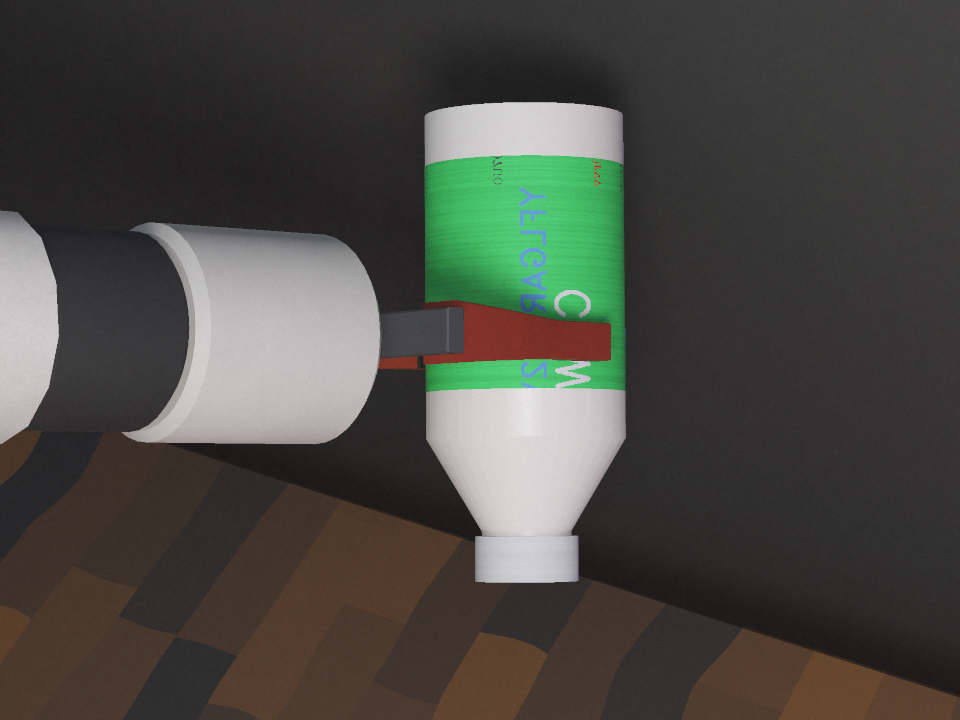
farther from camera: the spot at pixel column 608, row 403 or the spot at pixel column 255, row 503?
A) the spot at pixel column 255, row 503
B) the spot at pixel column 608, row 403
A
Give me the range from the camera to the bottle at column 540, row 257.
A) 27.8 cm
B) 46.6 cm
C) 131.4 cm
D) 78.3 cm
D
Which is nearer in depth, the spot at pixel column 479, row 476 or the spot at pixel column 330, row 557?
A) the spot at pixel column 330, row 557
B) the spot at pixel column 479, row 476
B
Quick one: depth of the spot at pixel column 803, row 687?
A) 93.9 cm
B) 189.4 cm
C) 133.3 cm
A
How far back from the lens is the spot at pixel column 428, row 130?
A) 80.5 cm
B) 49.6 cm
A
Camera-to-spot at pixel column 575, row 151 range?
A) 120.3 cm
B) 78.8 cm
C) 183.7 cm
B
